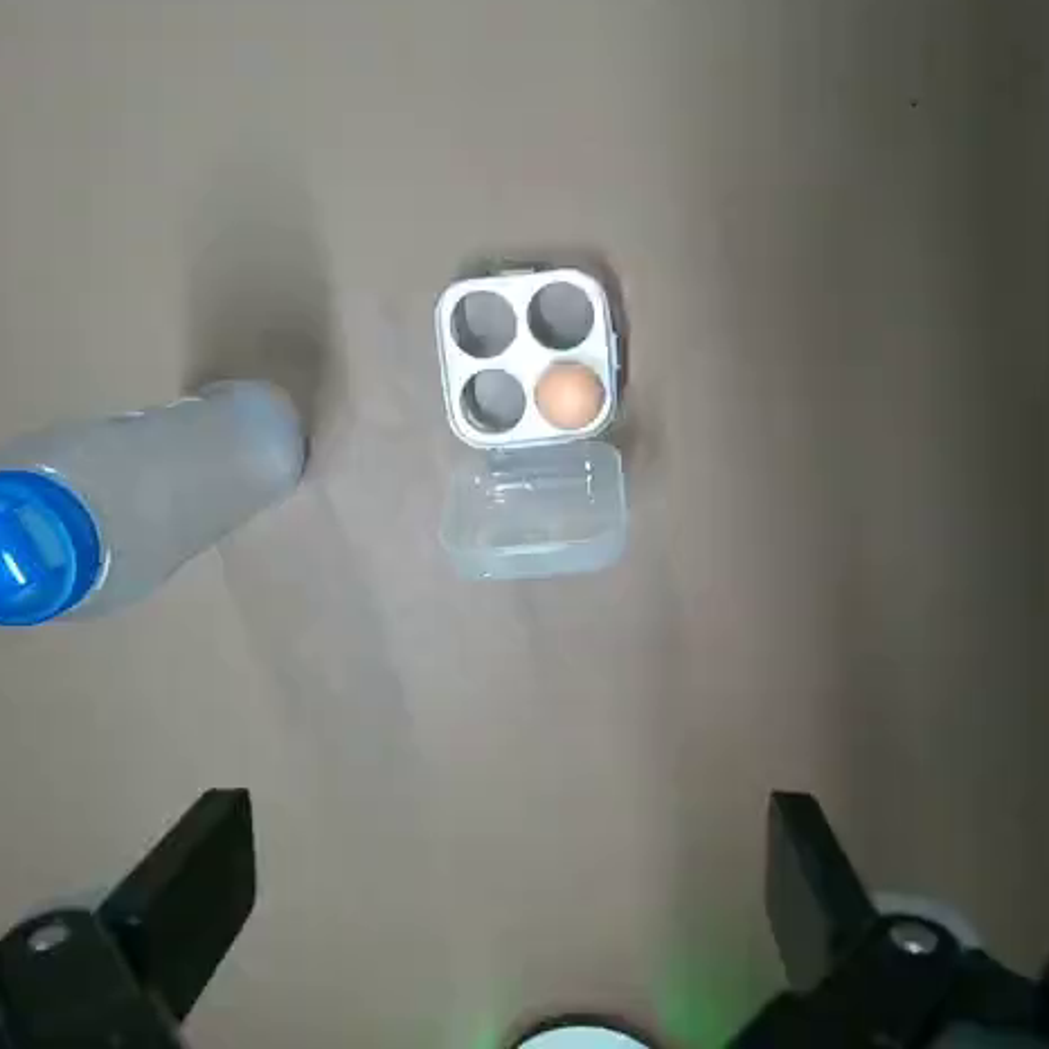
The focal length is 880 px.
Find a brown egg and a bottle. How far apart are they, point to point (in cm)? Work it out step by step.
Brown egg: at (570, 390), depth ≈ 50.8 cm
Bottle: at (91, 509), depth ≈ 36.1 cm
Difference in the image plane ≈ 21.3 cm
Depth difference = 50.8 - 36.1 = 14.7 cm
Straight-line distance = sqrt(difference in the image plane^2 + depth difference^2) = sqrt(21.3^2 + 14.7^2) = 25.9 cm
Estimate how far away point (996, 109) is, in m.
0.507
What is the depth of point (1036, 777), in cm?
61.6
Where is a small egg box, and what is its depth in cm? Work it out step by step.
Pixel: (505, 327)
Edge pixels: (518, 271), (540, 445)
Apparent size = sqrt((540 - 518)^2 + (445 - 271)^2) = 175 px
Physical size ≈ 10.3 cm
Distance from the camera = focal length * physical size / apparent size = 880 * 10.3 / 175 = 51.8 cm
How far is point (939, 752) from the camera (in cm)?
61.4
